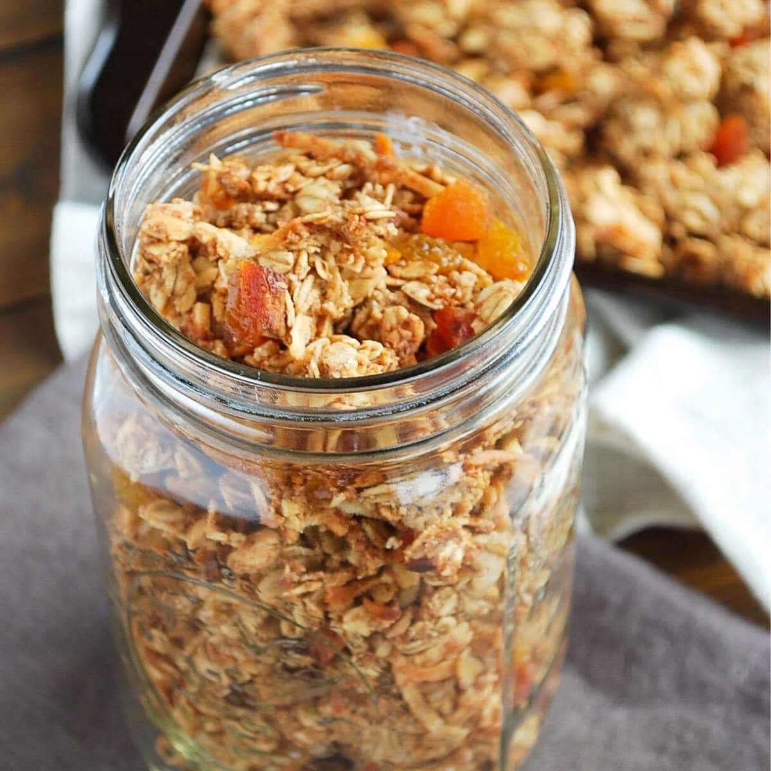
depth to the orange dried fruit chunk at (254,304) - 30 centimetres
the spot at pixel (358,347) camera range - 30 centimetres
the spot at pixel (440,98) to the orange dried fruit chunk at (254,304) dist - 6 centimetres
depth of the spot at pixel (466,286) - 32 centimetres
depth reading for the spot at pixel (317,468) - 30 centimetres
point-to-point distance the spot at pixel (317,468)–the spot at pixel (358,347) - 2 centimetres
